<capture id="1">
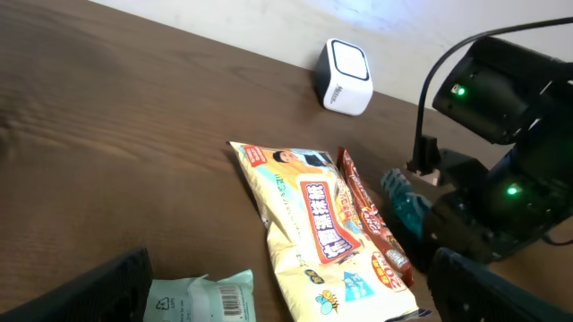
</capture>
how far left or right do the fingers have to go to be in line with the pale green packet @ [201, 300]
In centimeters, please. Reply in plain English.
Measured sideways from the fingers, the position of the pale green packet @ [201, 300] is 5.7 cm to the left.

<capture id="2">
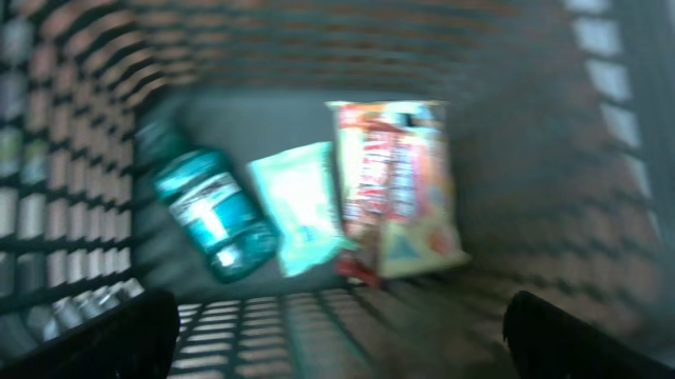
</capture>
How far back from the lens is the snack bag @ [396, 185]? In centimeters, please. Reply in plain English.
The snack bag @ [396, 185] lies at roughly 38.2 cm from the camera.

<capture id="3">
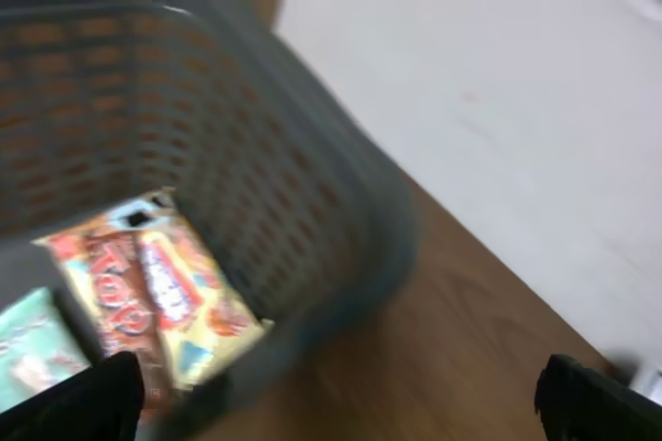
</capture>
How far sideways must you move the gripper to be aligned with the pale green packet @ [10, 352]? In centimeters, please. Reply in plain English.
With respect to the gripper tips, the lateral displacement of the pale green packet @ [10, 352] is 26.5 cm to the left.

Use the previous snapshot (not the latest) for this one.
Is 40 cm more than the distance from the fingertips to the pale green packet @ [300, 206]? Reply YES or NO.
YES

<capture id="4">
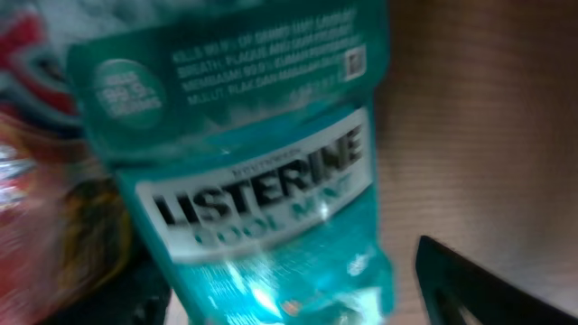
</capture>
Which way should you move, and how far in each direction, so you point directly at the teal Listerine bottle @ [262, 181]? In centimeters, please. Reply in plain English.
In the wrist camera view, aligning the jaws with the teal Listerine bottle @ [262, 181] takes a move of 0.5 cm to the left and 4.0 cm up.

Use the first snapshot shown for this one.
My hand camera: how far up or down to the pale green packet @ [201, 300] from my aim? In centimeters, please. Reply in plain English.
Aligning the fingers with the pale green packet @ [201, 300], as seen in the wrist camera, takes a vertical move of 9.6 cm down.

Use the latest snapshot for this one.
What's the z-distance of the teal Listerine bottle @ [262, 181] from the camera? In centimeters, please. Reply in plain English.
The teal Listerine bottle @ [262, 181] is at a depth of 6.4 cm.

